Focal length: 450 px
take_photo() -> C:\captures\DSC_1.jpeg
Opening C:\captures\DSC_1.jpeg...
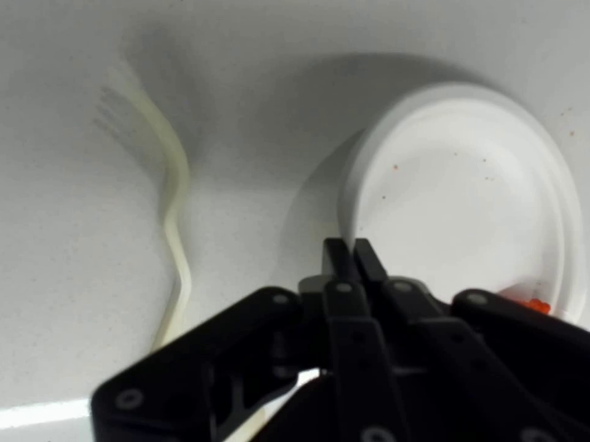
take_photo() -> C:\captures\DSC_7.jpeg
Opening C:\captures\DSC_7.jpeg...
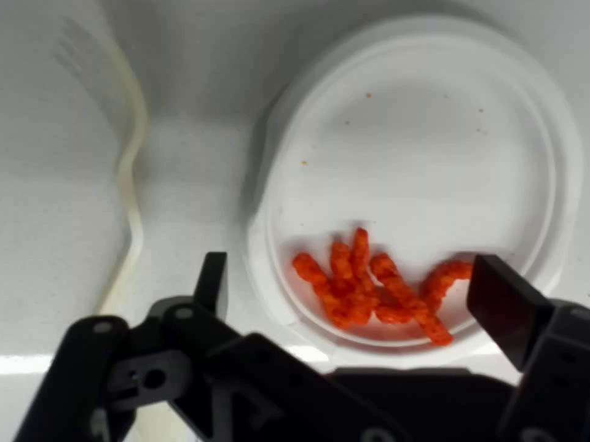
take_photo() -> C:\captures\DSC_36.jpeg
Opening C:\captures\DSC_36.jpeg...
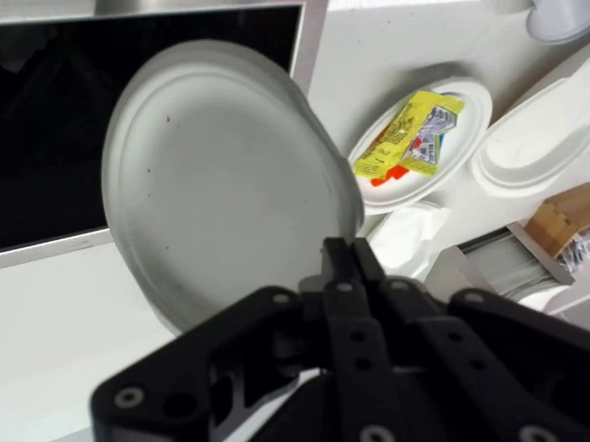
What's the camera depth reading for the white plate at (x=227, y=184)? roughly 7.9 in
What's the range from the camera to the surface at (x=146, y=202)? roughly 8.6 in
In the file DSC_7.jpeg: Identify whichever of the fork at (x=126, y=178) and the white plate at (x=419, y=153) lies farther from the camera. the white plate
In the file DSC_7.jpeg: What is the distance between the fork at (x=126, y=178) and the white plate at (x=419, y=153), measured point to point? roughly 4.8 in
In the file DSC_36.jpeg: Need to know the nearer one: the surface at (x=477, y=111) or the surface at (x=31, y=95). the surface at (x=31, y=95)
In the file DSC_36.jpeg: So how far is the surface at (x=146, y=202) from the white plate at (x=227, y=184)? roughly 1.9 in
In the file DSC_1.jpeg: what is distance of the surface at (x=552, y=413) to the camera roughly 3.2 in
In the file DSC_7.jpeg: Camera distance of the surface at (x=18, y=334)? roughly 7.0 in
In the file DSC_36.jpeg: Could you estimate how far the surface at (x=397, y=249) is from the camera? roughly 21.6 in
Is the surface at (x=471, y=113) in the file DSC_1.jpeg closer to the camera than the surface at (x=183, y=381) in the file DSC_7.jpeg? no
